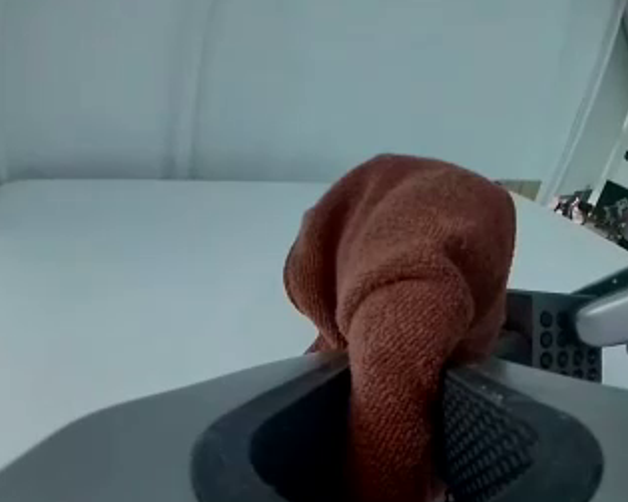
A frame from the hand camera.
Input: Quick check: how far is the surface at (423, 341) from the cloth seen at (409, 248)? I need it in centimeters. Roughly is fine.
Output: 2 centimeters.
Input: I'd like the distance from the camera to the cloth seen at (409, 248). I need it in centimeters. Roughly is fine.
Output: 7 centimeters.
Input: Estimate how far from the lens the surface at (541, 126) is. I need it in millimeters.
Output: 1003 millimeters.
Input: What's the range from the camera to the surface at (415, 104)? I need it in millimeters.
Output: 617 millimeters.
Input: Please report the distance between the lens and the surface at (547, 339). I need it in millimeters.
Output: 131 millimeters.
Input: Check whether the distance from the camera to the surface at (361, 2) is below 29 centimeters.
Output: No.
